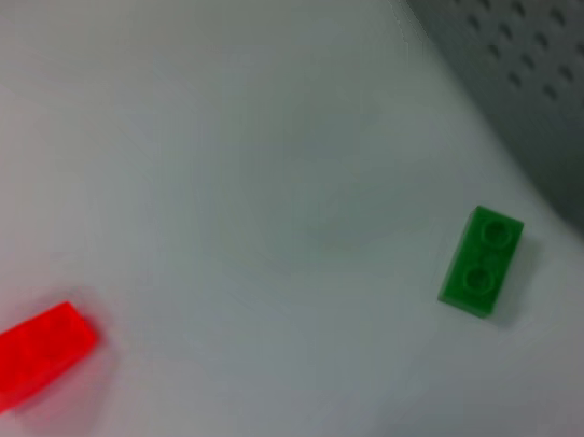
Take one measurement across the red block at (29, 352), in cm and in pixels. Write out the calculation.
True span ≈ 2.0 cm
Endpoints: (15, 327), (47, 384)
Apparent span = √((47 - 15)² + (384 - 327)²) = 65 px
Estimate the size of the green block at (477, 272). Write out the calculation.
True span ≈ 3.2 cm
Endpoints: (463, 309), (500, 215)
Apparent span = √((500 - 463)² + (309 - 215)²) = 101 px
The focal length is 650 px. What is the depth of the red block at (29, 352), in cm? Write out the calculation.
Distance = focal length · true span / apparent span = 650 · 2.0 / 65 = 20.0 cm
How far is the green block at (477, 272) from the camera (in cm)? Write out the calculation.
Distance = focal length · true span / apparent span = 650 · 3.2 / 101 = 20.6 cm
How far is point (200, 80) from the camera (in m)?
0.228
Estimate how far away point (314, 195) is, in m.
0.218
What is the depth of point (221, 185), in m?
0.218
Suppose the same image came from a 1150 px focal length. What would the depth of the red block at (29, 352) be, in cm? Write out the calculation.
Distance = focal length · true span / apparent span = 1150 · 2.0 / 65 = 35.4 cm
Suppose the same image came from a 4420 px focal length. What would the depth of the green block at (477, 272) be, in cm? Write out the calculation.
Distance = focal length · true span / apparent span = 4420 · 3.2 / 101 = 140.0 cm
